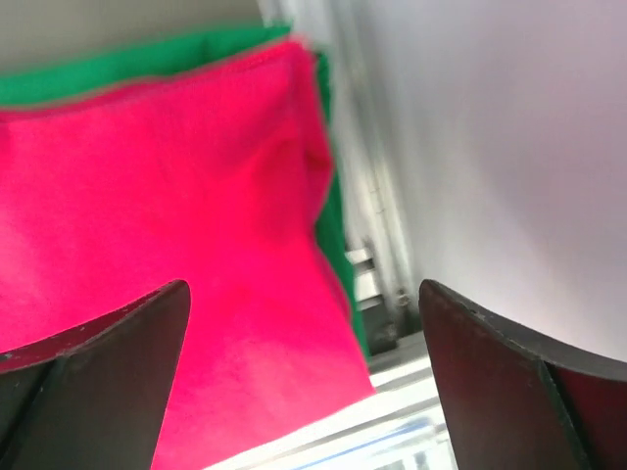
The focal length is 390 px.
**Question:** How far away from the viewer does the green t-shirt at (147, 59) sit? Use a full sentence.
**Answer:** From the viewpoint of this photo, the green t-shirt at (147, 59) is 18.4 centimeters away.

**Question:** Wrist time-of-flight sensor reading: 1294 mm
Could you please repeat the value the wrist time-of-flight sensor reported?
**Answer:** 1294 mm

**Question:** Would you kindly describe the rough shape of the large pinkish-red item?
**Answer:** Roughly rectangular

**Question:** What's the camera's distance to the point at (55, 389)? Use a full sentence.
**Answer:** From the lens, the point at (55, 389) is about 7.1 centimeters away.

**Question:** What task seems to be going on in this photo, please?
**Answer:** The gripper seems to be handling or stacking folded fabric.

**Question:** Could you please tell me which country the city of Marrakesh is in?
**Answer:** Morocco

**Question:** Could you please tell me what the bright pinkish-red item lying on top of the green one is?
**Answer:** A piece of folded cloth

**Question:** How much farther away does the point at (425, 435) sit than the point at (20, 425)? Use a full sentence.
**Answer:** Seen from the camera, the point at (425, 435) lies further off than the point at (20, 425) by about 24.8 centimeters.

